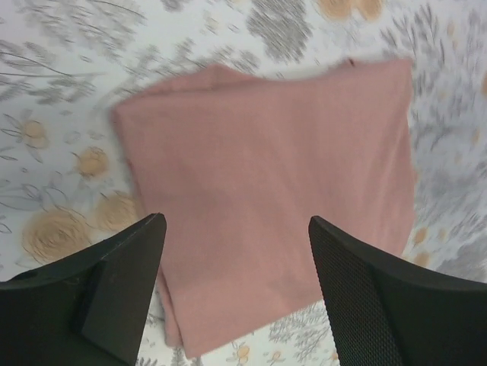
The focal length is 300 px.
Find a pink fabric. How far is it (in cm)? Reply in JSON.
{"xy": [239, 155], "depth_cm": 22.7}
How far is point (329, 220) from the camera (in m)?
0.266
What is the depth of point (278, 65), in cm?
24.2
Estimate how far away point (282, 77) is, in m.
0.246
